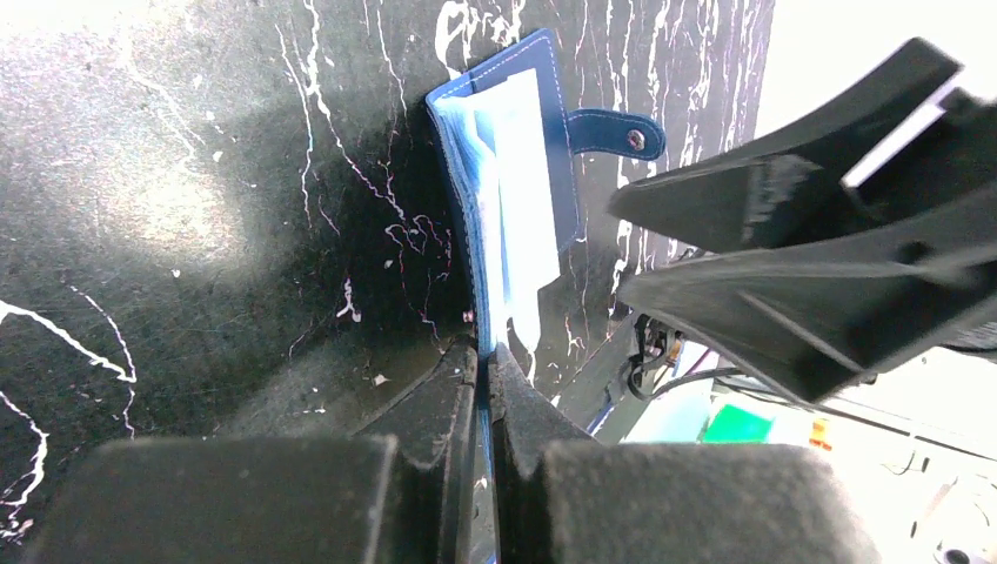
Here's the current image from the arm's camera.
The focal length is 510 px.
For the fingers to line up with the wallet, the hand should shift one centimetre right.
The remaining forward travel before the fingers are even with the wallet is ten centimetres.
